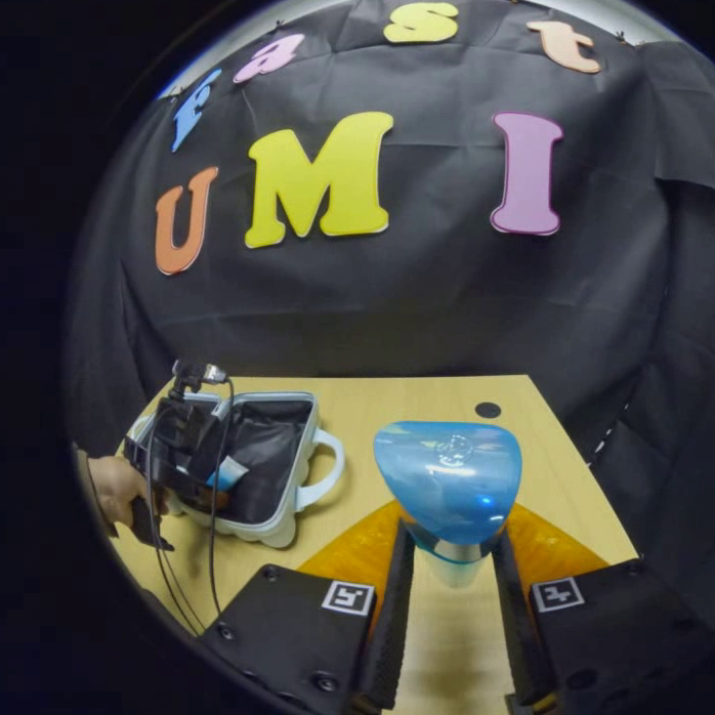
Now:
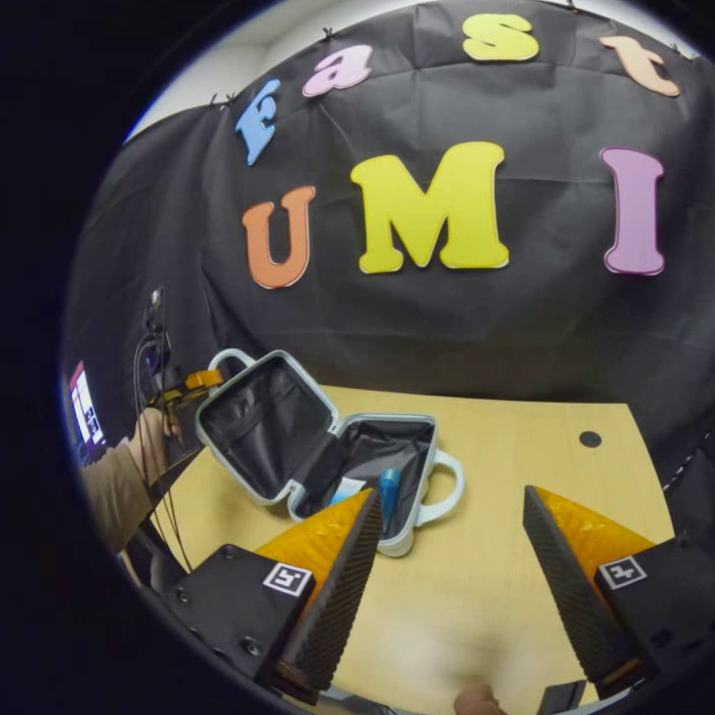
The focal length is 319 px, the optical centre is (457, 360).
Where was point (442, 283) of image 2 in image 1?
[322, 253]
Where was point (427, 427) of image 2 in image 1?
[307, 406]
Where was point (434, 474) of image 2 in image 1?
[316, 456]
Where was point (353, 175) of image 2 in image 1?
[251, 151]
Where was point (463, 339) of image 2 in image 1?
[345, 311]
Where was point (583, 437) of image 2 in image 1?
[479, 409]
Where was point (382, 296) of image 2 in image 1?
[265, 271]
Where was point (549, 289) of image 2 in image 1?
[433, 253]
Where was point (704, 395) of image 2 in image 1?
[613, 363]
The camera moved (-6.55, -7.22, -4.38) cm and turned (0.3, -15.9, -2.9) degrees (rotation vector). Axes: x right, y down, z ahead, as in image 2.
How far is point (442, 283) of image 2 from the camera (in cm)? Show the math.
Match in image 1: (322, 253)
Lens distortion: too large to triangulate
Depth ≈ 73.0 cm
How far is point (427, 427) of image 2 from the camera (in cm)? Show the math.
Match in image 1: (307, 406)
Lens distortion: too large to triangulate
Depth ≈ 65.9 cm
